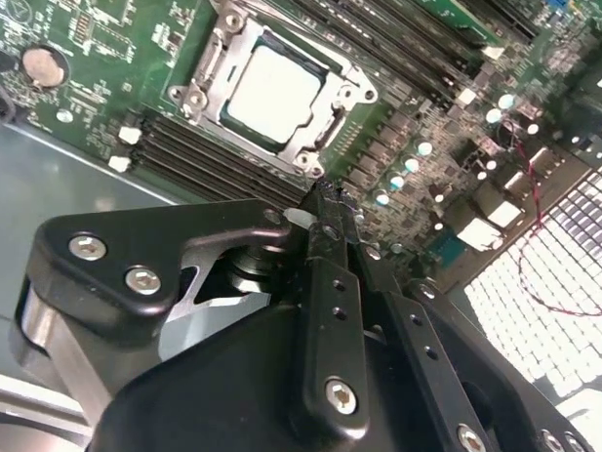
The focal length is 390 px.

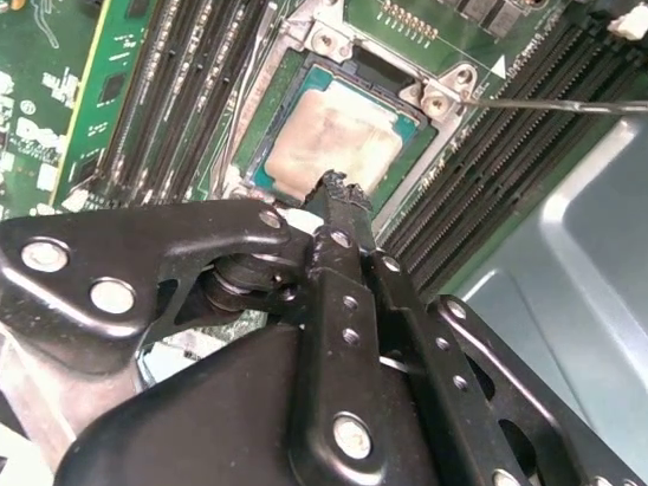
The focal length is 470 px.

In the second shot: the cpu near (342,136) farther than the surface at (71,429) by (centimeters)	12
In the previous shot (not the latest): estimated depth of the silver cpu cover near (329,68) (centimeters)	21
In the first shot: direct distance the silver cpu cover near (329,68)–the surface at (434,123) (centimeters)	7
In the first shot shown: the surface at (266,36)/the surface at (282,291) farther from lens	surface at (266,36)
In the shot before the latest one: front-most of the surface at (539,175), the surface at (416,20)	surface at (416,20)
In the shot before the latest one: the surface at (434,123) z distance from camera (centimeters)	23
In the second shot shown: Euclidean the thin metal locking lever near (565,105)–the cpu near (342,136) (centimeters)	7
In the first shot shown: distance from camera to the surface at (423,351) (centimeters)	8
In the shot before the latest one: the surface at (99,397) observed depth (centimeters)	6
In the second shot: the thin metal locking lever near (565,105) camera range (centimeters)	13
